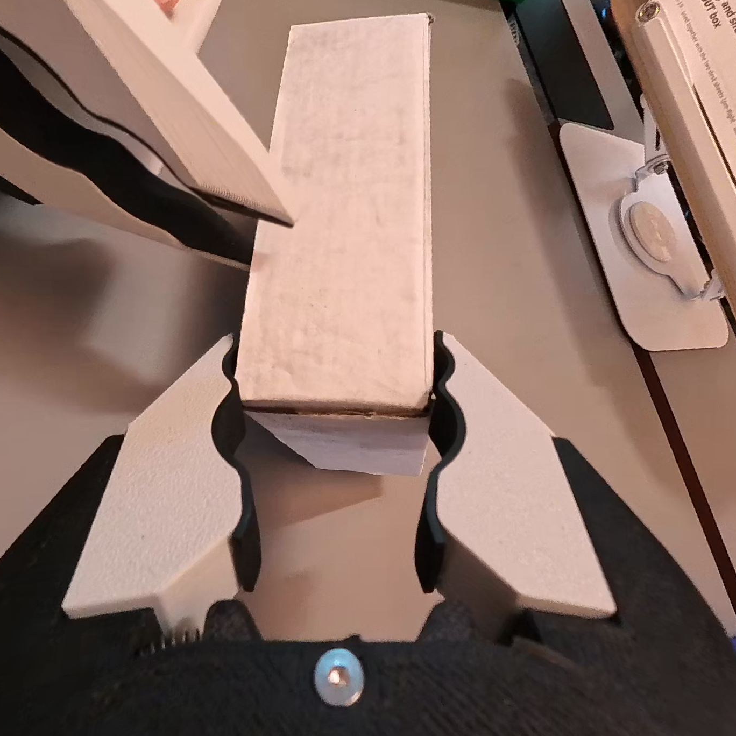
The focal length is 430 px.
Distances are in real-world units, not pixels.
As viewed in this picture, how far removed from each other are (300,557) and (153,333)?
0.123 m

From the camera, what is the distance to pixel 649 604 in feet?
0.207

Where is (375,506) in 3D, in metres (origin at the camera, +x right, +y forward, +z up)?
(0.003, 0.221, -0.071)

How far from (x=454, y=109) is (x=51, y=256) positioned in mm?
312

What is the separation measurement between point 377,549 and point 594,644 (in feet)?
0.550

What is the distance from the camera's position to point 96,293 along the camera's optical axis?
18.6cm

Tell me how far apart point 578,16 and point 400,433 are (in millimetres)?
612

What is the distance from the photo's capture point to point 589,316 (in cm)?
35.8

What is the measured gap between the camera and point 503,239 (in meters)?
0.335

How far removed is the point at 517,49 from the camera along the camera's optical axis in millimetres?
431

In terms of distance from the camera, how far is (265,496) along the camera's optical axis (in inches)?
7.72

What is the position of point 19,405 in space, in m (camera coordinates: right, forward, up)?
(-0.137, 0.160, -0.015)

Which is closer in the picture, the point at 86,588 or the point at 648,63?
the point at 86,588

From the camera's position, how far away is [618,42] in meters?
1.527

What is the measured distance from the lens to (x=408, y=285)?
121 millimetres

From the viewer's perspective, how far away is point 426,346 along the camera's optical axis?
0.115 meters

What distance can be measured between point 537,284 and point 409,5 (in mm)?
256

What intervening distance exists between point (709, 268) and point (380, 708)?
65.6 centimetres

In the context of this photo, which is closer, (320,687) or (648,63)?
(320,687)

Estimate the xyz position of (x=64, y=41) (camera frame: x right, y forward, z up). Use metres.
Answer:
(-0.060, 0.082, 0.064)
